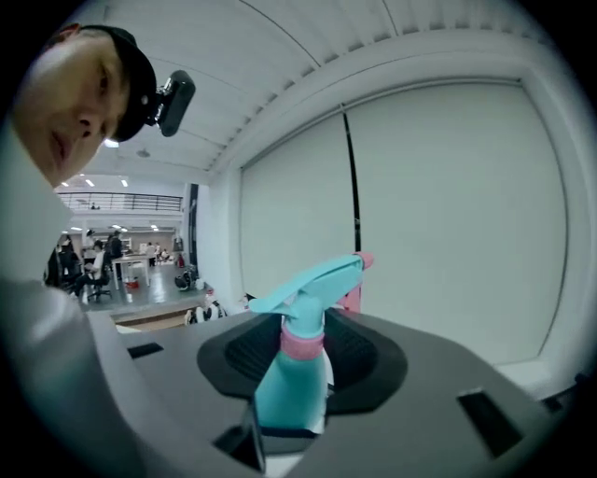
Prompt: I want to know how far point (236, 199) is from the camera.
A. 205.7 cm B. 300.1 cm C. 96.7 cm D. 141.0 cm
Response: A.

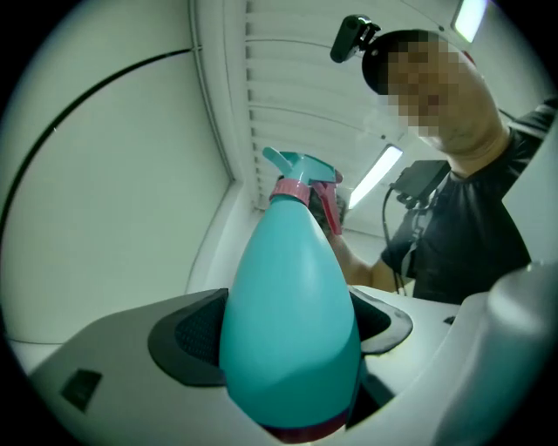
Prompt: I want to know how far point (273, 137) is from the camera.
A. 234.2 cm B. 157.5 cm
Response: B.

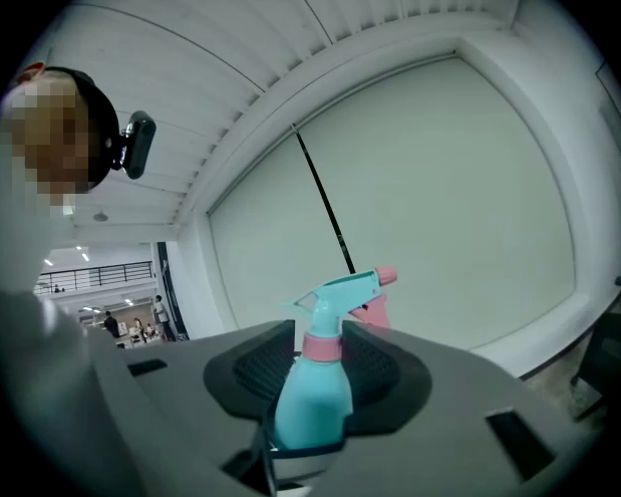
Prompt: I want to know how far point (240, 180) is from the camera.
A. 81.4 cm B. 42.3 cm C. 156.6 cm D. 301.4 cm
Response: C.

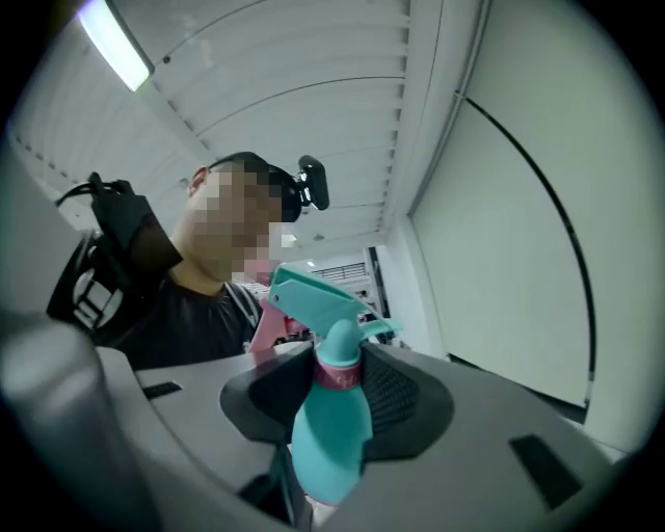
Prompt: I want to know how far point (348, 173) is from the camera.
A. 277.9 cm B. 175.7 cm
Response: B.

